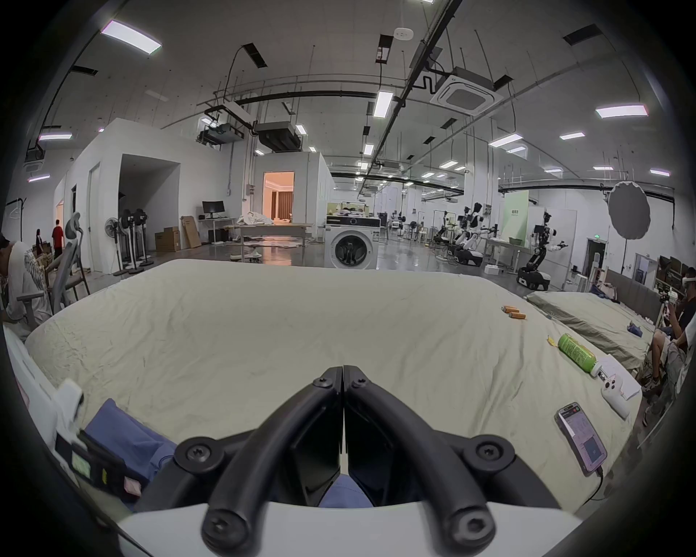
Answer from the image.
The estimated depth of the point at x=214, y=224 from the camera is 498 centimetres.
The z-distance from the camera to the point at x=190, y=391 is 25 centimetres.
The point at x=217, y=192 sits 536 centimetres from the camera.
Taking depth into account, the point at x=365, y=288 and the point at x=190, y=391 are 66 centimetres apart.
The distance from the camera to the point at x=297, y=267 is 105 centimetres.
